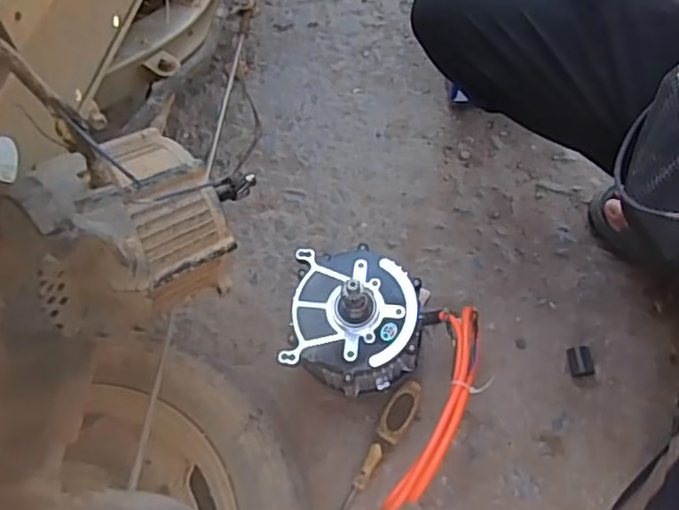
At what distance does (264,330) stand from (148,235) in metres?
0.31

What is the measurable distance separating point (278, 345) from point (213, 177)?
250mm

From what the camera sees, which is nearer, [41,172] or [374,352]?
[41,172]

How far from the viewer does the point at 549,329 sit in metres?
0.73

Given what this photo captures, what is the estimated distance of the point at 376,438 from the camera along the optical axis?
0.68m

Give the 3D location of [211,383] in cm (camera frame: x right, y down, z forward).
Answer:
(-12.5, 12.6, 66.6)

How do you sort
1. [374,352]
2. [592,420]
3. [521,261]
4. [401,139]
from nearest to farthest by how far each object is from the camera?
[374,352] < [592,420] < [521,261] < [401,139]

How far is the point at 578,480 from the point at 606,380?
0.11m

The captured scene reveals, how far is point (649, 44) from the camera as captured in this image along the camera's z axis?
49.4 centimetres

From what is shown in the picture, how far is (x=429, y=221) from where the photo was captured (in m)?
0.80

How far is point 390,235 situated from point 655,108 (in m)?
0.38

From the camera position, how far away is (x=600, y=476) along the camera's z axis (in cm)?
66.5

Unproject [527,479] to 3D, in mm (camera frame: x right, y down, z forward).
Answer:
(199, 234, 671)

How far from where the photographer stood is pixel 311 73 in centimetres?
91.0

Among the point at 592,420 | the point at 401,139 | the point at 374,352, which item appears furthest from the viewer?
the point at 401,139

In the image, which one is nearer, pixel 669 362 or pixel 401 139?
pixel 669 362

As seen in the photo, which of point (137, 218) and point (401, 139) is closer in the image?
point (137, 218)

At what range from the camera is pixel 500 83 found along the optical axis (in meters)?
0.56

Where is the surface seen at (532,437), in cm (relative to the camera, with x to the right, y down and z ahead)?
(21.0, 19.7, 68.9)

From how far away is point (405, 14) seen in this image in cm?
94.1

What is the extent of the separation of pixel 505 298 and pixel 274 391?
287mm

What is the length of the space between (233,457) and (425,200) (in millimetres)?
380

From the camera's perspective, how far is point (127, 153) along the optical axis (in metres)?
0.50
